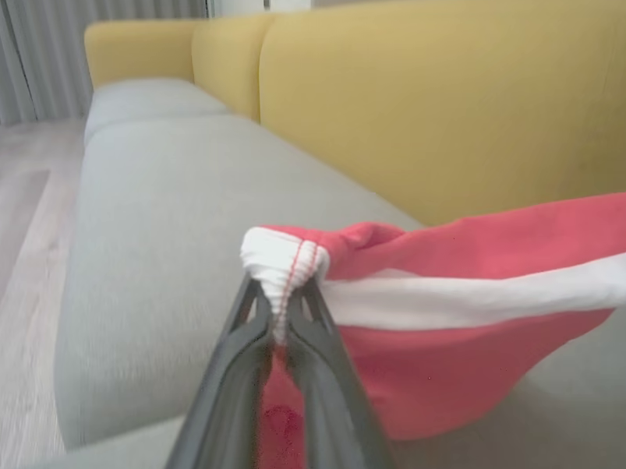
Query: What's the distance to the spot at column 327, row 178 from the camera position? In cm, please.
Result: 77.7 cm
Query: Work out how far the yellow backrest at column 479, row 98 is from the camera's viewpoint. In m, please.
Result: 0.564 m
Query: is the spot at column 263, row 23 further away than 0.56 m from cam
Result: yes
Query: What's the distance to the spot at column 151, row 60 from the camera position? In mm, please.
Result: 2234 mm
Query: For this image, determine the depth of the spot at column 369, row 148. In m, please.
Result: 0.815 m
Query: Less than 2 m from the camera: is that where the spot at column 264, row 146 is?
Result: yes
